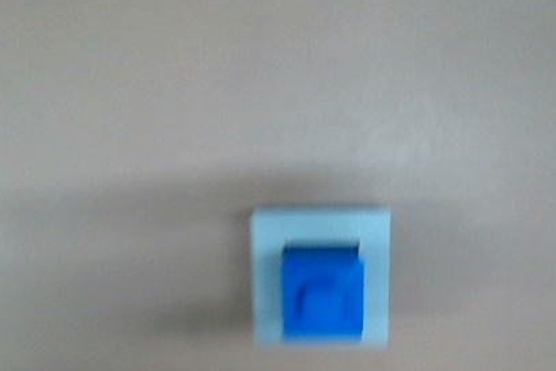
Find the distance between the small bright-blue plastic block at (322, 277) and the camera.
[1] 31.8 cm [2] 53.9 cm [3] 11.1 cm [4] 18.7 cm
1
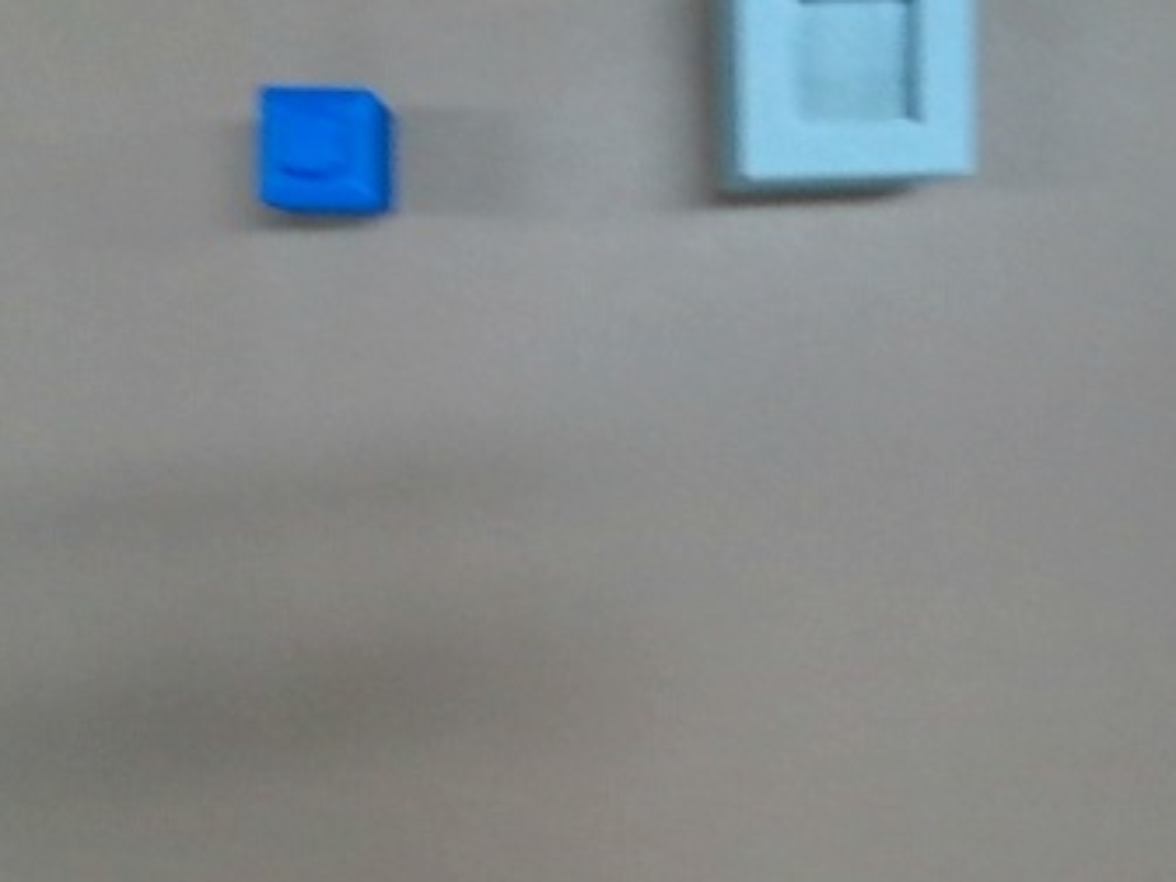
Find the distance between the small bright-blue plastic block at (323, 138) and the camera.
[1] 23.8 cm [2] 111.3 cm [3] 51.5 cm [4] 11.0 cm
3
